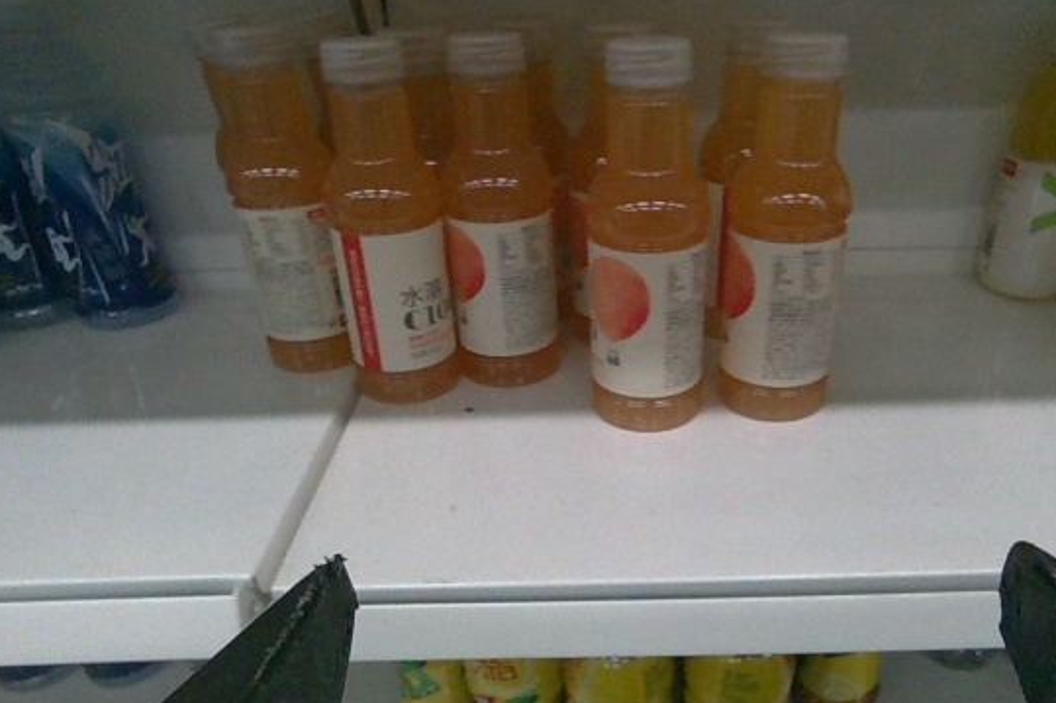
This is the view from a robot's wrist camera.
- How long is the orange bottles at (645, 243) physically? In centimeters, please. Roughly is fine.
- 20 centimeters
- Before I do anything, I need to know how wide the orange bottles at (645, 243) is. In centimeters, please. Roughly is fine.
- 6 centimeters
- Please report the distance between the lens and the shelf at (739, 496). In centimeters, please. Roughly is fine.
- 39 centimeters
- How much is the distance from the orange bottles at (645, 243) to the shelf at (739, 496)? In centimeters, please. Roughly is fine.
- 13 centimeters
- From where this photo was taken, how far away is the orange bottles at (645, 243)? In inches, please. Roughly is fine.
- 15 inches
